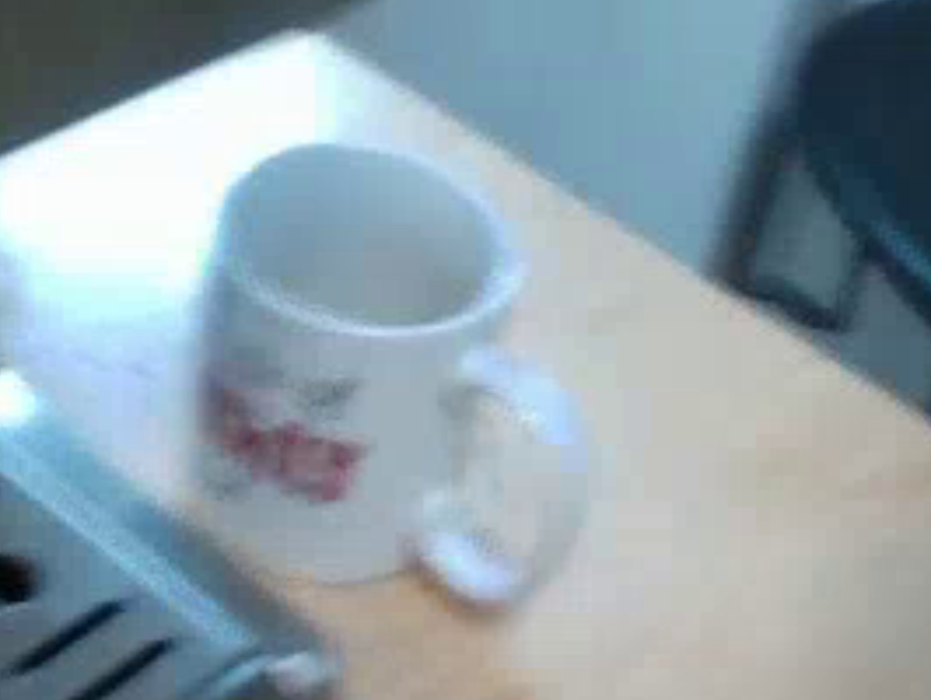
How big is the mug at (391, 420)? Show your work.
True size ~ 11.5 cm
Endpoints: (367, 579), (431, 164)
Apparent size = sqrt((431 - 367)**2 + (579 - 164)**2) = 420 px
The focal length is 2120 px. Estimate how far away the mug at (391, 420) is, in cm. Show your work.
Depth = focal length * true size / apparent size = 2120 * 11.5 / 420 = 58.0 cm
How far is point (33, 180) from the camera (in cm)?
67.8
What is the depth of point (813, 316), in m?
1.386
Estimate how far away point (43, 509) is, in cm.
50.1
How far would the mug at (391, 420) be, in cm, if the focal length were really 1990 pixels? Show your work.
Depth = focal length * true size / apparent size = 1990 * 11.5 / 420 = 54.5 cm
